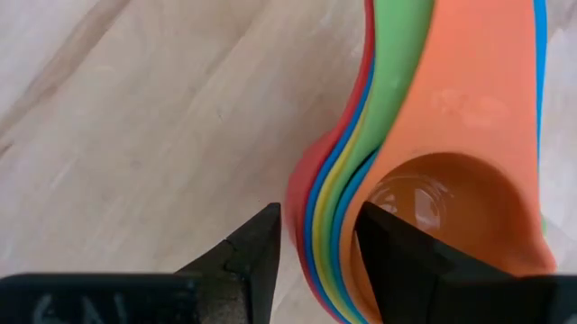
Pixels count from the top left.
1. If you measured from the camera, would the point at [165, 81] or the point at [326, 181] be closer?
The point at [326, 181].
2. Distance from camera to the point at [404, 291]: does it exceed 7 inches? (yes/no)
No.
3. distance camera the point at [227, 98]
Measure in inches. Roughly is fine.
5 inches.
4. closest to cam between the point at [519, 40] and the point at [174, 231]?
The point at [519, 40].
